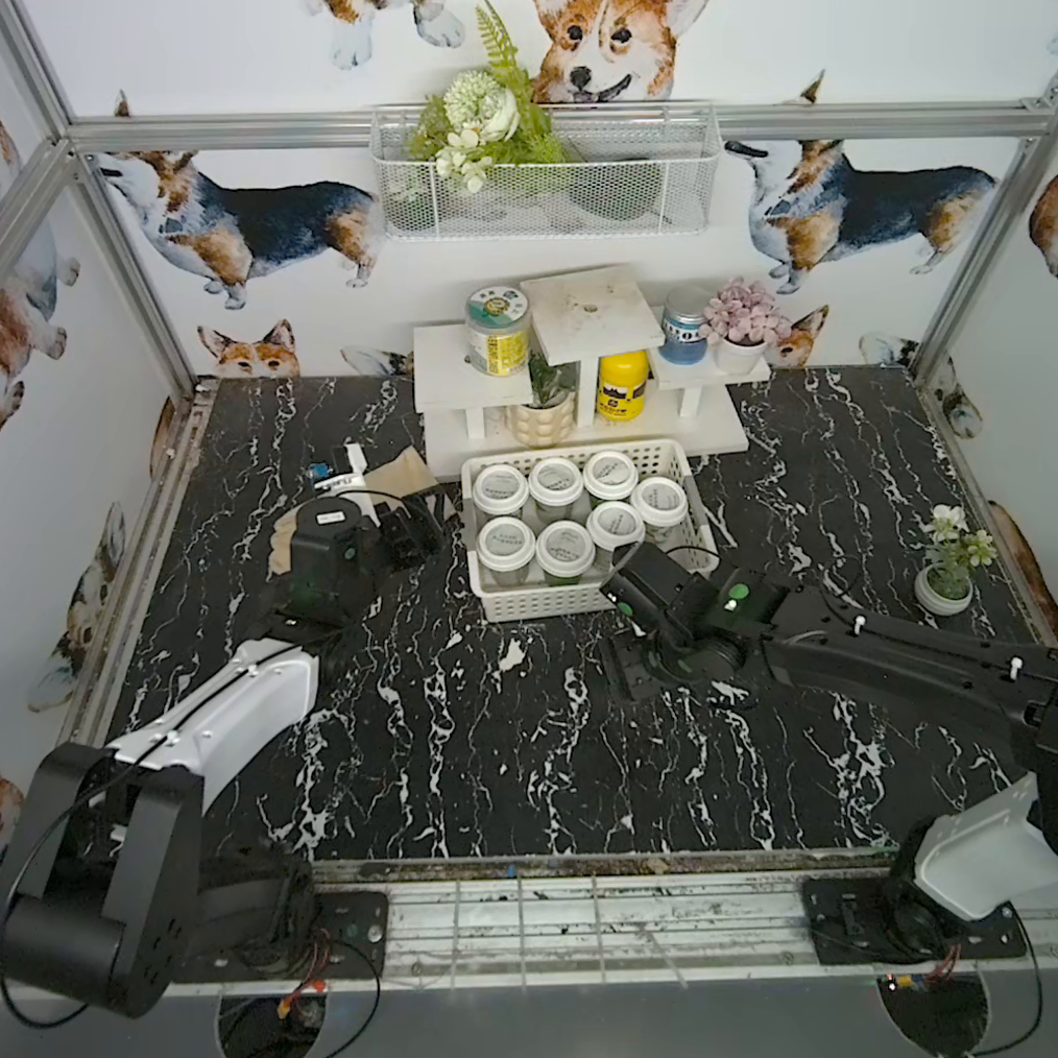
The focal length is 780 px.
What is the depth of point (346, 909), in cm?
76.6
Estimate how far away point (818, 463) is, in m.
1.126
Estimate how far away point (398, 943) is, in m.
0.756
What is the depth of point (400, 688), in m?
0.915
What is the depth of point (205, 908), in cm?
52.7
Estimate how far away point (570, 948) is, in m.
0.747
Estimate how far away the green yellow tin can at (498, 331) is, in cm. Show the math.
Physical size ~ 11.6 cm
Endpoints: (498, 285), (498, 377)
Size in pixels = 377 - 285 = 92 px
Depth = focal length * physical size / size in pixels = 780 * 11.6 / 92 = 98.3 cm
